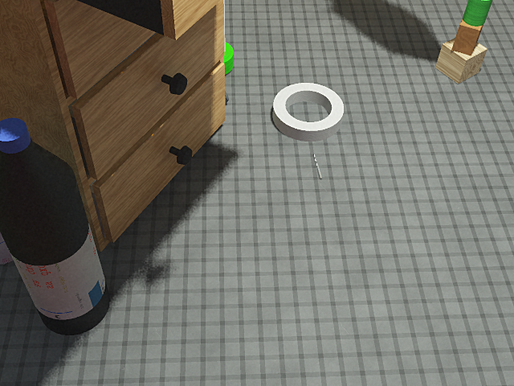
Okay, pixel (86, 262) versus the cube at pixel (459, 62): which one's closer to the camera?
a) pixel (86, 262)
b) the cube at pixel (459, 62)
a
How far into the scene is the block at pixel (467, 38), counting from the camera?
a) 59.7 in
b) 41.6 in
b
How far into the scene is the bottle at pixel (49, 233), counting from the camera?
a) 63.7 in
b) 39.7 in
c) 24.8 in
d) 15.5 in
c
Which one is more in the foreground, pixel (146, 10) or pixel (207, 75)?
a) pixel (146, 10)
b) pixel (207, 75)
a
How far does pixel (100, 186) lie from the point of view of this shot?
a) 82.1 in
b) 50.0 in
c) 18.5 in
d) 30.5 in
d
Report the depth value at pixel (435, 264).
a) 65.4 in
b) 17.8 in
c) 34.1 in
c
